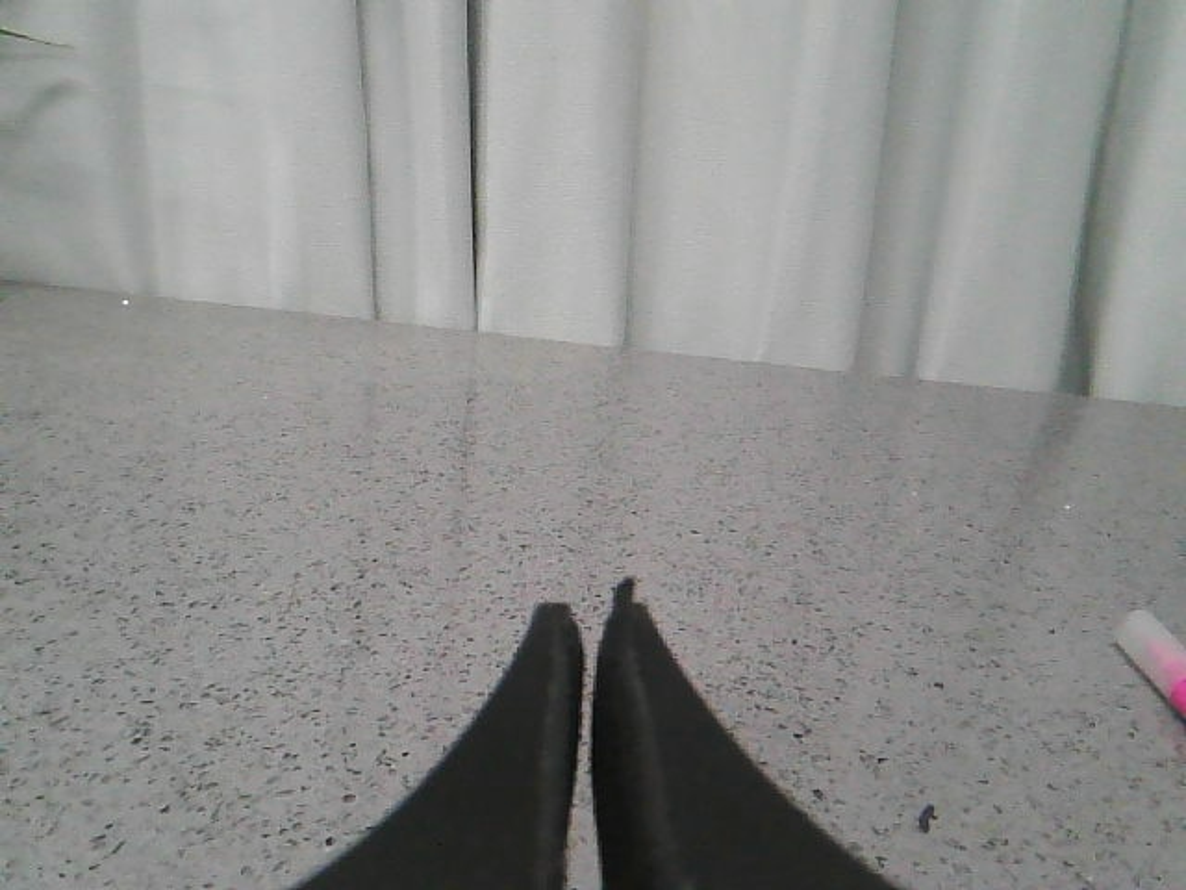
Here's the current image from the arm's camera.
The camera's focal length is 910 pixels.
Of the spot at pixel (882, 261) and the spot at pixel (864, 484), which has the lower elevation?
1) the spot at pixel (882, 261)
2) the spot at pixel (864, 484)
2

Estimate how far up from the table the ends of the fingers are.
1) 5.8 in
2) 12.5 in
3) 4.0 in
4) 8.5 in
3

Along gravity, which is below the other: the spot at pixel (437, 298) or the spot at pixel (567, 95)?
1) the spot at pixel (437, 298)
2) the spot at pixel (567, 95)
1

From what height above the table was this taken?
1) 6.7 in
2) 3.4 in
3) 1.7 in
1

